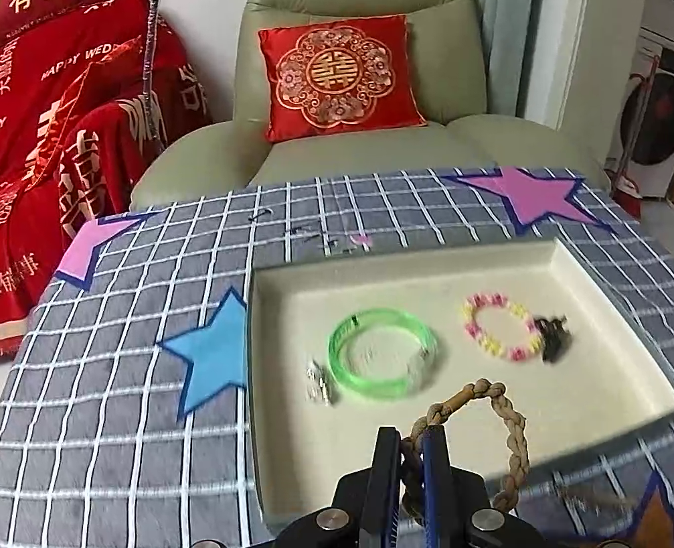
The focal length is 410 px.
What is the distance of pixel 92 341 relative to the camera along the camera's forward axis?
33.5cm

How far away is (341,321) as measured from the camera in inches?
12.96

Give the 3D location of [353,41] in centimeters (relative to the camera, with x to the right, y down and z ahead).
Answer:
(1.8, -63.7, 100.6)

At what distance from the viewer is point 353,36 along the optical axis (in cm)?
100.8

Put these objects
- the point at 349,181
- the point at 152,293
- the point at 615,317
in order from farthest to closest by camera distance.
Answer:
the point at 349,181
the point at 152,293
the point at 615,317

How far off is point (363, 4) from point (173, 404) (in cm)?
124.7

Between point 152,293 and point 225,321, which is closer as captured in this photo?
point 225,321

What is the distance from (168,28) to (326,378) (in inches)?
64.68

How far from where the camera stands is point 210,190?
0.73 meters

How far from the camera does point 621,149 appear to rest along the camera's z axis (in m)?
1.34

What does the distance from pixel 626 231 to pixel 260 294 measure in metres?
0.45

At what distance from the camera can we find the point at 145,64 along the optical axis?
800 millimetres

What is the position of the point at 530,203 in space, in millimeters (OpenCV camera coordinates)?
(245, -97, 488)

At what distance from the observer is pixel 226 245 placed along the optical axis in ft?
1.42

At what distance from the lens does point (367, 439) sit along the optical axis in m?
0.24

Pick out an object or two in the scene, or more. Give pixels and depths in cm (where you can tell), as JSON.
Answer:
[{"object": "cream tray", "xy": [604, 306], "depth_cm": 29.9}, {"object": "braided tan bracelet", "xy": [506, 417]}, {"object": "green bangle", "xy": [383, 354]}, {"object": "red cushion", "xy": [342, 76], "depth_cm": 99.9}, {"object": "pink-and-yellow bead bracelet", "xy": [500, 327]}]

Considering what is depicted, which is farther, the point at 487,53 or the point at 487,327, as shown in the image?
the point at 487,53

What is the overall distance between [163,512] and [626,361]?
14.21 inches
